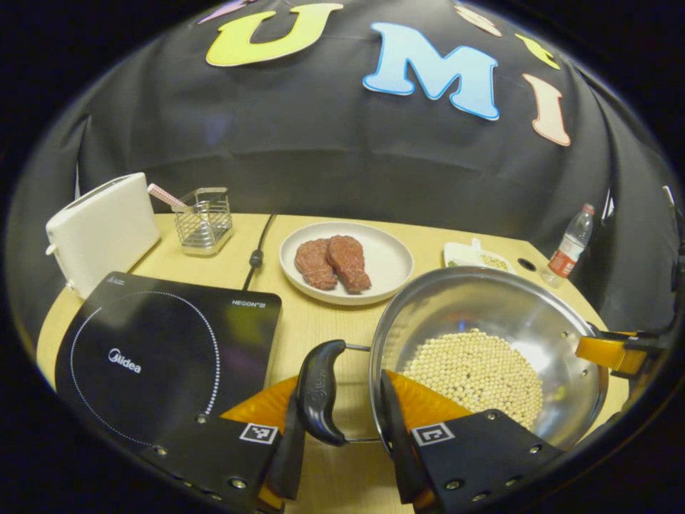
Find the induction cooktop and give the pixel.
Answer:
(163, 357)

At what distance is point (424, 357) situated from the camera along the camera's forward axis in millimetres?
199

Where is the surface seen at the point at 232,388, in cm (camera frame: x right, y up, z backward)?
(-8.4, -11.2, -13.1)

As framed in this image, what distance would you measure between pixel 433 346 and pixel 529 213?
66.9 cm

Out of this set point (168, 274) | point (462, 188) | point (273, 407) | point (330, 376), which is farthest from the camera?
point (462, 188)

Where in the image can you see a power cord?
(257,253)

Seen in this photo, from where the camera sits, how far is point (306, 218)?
0.539m

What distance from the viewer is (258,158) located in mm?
467

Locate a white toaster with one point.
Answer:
(102, 227)

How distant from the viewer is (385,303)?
0.310m

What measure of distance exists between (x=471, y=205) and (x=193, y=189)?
2.458 ft

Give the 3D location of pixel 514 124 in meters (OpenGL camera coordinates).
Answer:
(0.468, 0.421, -0.387)

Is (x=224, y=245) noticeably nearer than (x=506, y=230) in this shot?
Yes

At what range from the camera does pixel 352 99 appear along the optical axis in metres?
0.395

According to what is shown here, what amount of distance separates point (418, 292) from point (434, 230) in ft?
1.265

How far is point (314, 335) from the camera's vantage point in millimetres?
253

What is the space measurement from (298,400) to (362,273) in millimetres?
248

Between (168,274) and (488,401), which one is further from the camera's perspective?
(168,274)

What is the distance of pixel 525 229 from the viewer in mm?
580

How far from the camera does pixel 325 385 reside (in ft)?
0.345
